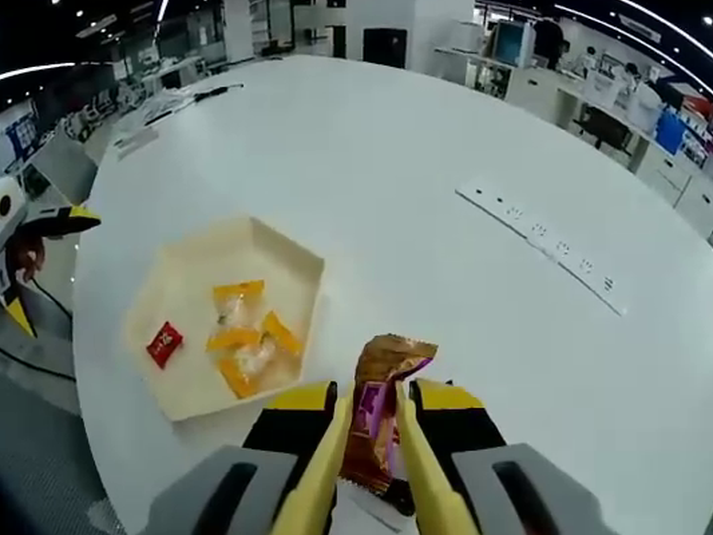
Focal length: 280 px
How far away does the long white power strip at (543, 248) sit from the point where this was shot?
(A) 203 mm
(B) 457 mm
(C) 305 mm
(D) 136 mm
(C)
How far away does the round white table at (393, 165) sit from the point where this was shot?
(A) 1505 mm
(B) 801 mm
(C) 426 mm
(C)
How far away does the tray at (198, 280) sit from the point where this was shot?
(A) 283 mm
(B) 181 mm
(A)
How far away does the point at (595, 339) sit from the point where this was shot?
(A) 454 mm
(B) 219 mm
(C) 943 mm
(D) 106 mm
(B)
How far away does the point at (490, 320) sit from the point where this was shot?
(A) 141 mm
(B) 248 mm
(B)
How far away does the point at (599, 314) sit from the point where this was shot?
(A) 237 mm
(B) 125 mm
(A)
